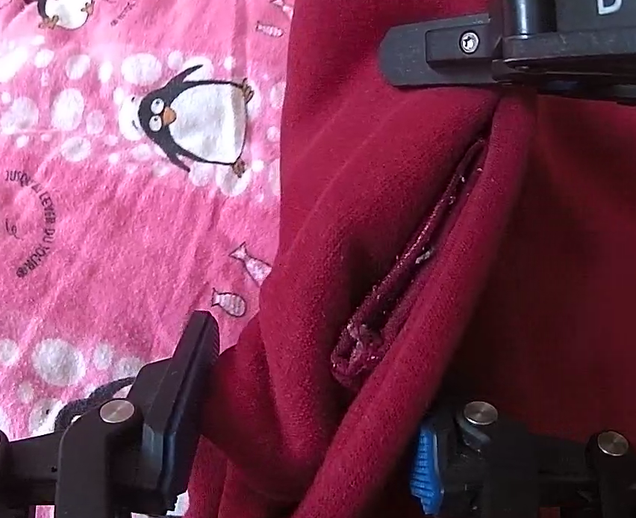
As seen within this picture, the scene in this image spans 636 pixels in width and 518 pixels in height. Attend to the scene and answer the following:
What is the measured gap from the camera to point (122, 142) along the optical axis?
0.607ft

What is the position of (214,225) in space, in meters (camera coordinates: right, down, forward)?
(-0.042, -0.013, 0.182)

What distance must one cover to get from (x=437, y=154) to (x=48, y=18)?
0.215 m

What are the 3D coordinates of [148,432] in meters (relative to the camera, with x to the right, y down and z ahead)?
(-0.030, 0.032, 0.076)

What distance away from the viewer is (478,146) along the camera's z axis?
0.317 ft

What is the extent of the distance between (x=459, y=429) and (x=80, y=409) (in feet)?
0.393

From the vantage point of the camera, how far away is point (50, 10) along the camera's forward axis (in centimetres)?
18.8

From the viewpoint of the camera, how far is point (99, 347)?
0.146 meters

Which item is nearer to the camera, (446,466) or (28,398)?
(446,466)

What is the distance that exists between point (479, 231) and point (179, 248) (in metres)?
0.122

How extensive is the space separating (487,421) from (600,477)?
0.084ft

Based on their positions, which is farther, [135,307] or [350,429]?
[135,307]

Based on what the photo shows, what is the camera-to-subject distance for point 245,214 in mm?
187

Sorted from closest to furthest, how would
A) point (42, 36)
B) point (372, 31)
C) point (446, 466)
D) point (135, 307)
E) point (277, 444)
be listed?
point (446, 466) → point (277, 444) → point (372, 31) → point (135, 307) → point (42, 36)

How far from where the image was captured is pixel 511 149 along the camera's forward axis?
3.55 inches

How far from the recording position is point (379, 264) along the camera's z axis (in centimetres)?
9.7

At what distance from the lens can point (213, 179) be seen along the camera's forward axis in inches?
7.39
